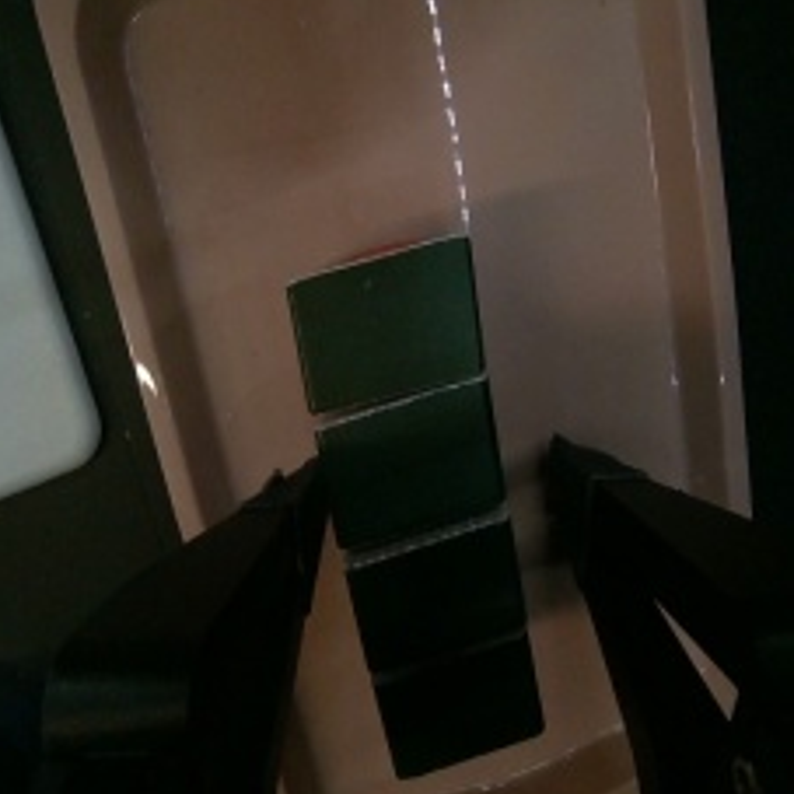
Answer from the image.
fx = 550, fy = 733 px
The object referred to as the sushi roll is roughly 0.036 metres long.
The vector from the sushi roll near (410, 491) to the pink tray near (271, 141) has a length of 0.076 metres.
